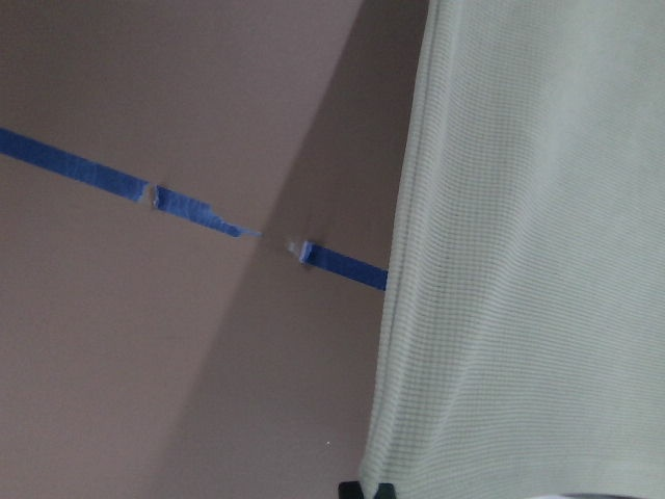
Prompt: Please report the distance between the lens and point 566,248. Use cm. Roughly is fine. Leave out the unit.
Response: 25

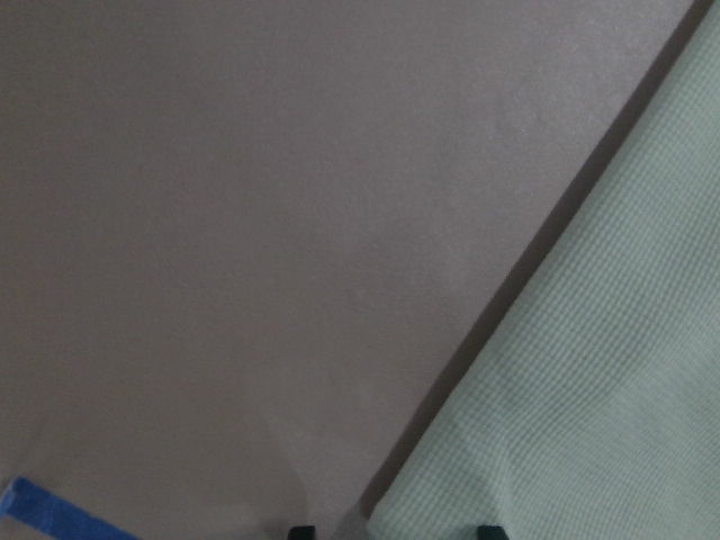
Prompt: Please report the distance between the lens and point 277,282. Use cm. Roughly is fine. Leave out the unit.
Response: 15

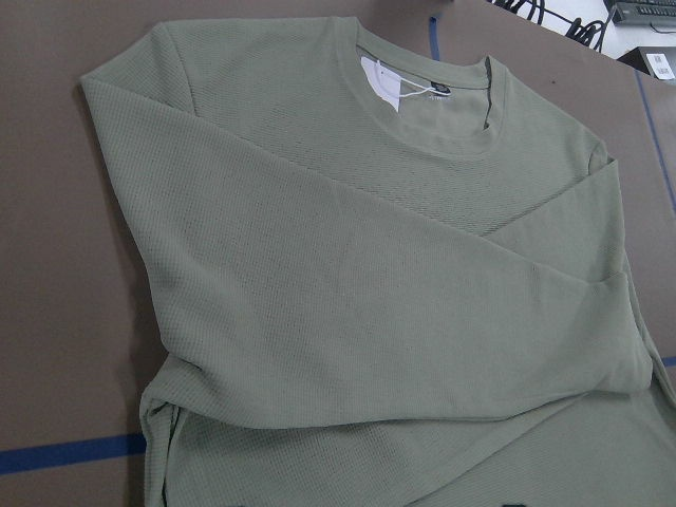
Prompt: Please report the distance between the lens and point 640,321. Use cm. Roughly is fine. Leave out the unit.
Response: 51

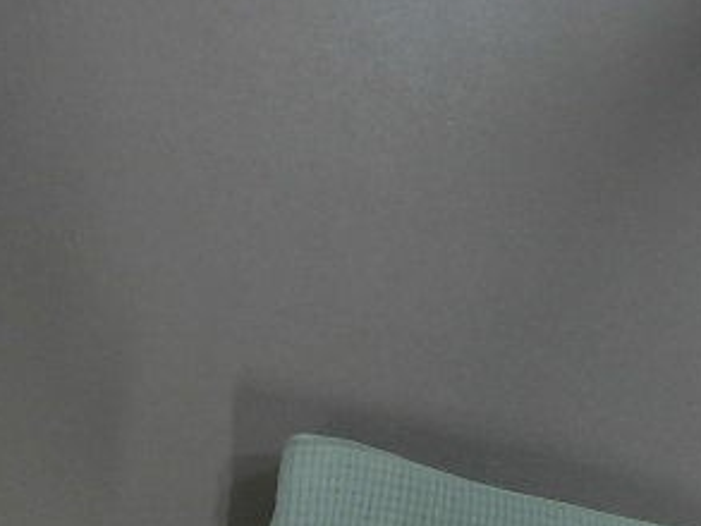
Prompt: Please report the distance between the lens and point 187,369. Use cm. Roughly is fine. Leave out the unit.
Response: 24

